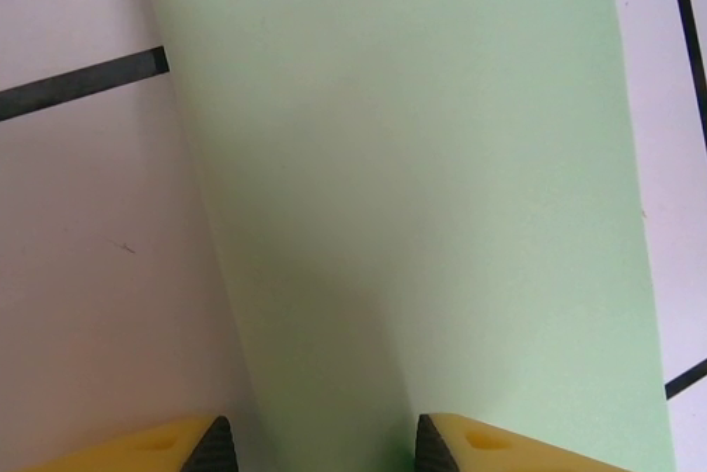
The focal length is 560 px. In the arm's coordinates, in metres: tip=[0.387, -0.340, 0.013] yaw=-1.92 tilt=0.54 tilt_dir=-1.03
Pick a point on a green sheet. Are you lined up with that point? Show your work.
Green sheet: at (428, 177)
Going straight down, the gripper lands at: (315, 430)
Offset right in the image ≈ 0.021 m
Offset up in the image ≈ 0.045 m
Image right, in the arm's axes = (cos(yaw), sin(yaw)) = (cos(-1.92), sin(-1.92)) = (-0.342, -0.940)
Image up, in the arm's axes = (-sin(yaw), cos(yaw)) = (0.940, -0.342)
Move = offset right × image right + offset up × image up = 0.021 × (-0.342, -0.940) + 0.045 × (0.940, -0.342) = (0.035, -0.035) m
Target = tip + move = (0.387, -0.340) + (0.035, -0.035) = (0.422, -0.375) m
Length of the move = √(0.035² + (-0.035)²) = 0.049 m
Lined up (within 0.02 m)? 0.049 ≥ 0.02, so no
